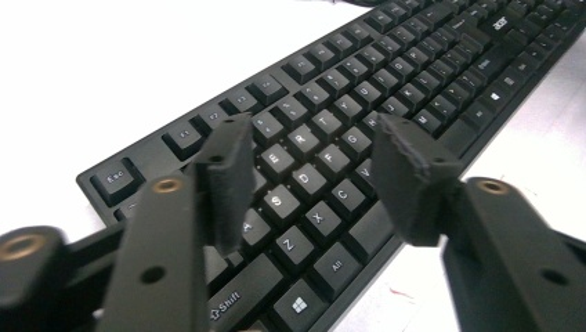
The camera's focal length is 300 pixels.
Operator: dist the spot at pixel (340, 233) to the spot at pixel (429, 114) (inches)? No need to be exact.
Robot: 4 inches
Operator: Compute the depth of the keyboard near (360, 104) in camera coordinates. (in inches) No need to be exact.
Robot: 7 inches
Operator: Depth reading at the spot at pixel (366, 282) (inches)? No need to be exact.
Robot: 5 inches
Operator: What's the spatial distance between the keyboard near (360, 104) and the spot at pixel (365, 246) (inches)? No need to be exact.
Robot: 3 inches
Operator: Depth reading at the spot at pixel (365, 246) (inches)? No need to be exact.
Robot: 6 inches
